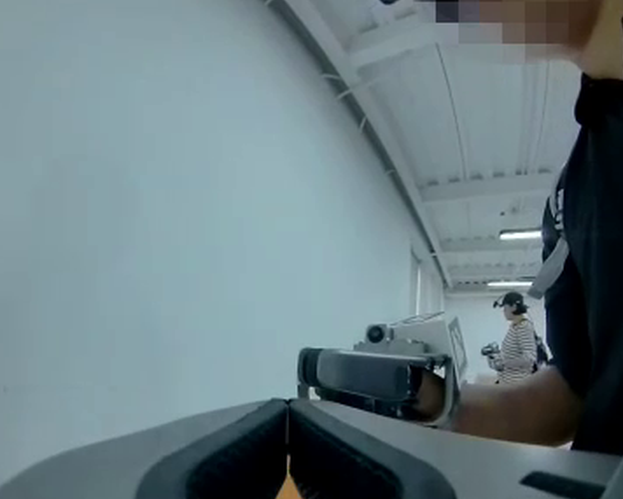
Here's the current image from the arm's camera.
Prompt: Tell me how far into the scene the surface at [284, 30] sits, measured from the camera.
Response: The distance between the camera and the surface at [284, 30] comes out to 1.23 m.

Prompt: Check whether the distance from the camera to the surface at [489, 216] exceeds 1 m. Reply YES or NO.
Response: YES

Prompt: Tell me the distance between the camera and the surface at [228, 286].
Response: The distance from the camera to the surface at [228, 286] is 0.81 m.

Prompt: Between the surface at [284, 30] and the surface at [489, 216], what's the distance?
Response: The straight-line distance between the surface at [284, 30] and the surface at [489, 216] is 3.29 m.

